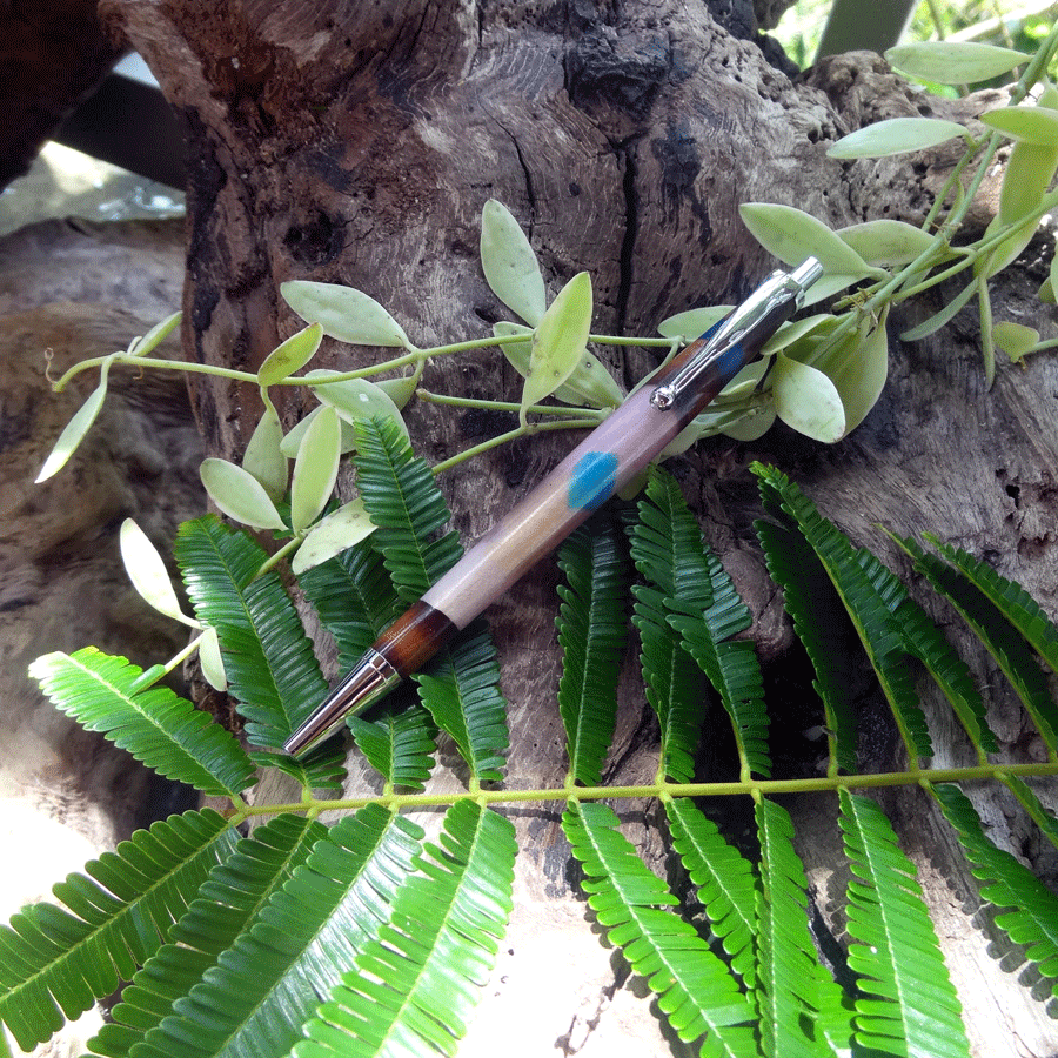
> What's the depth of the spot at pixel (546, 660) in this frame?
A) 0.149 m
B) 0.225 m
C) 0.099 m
B
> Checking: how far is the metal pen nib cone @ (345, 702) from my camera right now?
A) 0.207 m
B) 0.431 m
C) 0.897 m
A
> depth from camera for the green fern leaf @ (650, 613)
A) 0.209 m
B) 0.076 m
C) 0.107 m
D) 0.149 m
A
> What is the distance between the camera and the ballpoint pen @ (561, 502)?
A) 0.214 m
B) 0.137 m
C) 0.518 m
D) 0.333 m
A
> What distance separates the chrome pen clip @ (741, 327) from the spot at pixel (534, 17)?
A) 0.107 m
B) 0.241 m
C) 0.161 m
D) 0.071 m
A
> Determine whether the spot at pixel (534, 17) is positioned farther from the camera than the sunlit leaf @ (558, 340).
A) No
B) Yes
B
